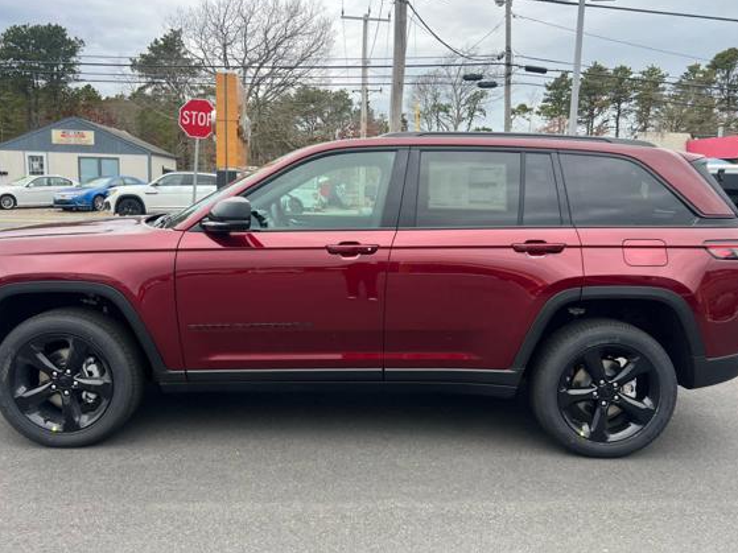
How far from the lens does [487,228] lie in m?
3.31

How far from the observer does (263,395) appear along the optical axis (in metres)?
4.26

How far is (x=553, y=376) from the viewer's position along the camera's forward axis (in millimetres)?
3360

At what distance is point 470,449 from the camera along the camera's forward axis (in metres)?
3.49

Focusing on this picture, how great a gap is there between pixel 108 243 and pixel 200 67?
1624 inches

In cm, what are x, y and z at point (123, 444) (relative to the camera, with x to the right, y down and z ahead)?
(-145, 99, 344)

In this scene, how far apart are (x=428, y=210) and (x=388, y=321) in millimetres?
665

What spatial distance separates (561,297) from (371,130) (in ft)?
178

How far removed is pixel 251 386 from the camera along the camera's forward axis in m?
3.37

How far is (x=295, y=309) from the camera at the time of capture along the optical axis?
10.6ft

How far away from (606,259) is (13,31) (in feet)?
242

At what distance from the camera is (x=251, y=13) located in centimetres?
3832

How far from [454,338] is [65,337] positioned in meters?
2.18

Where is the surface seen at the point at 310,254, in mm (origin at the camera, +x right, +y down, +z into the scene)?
(-316, -122, 3202)

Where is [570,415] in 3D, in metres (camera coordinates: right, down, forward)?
(1.18, 0.81, 3.46)

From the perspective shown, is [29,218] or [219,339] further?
[29,218]

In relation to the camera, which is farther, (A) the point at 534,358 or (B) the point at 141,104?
(B) the point at 141,104

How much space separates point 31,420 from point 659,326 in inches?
146

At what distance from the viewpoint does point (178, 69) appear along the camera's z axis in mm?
45783

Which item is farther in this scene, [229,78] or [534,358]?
[229,78]

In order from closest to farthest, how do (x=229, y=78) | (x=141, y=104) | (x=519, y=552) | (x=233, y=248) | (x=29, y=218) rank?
(x=519, y=552)
(x=233, y=248)
(x=229, y=78)
(x=29, y=218)
(x=141, y=104)

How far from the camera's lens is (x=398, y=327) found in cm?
330

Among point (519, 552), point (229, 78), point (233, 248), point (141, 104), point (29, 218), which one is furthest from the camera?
point (141, 104)
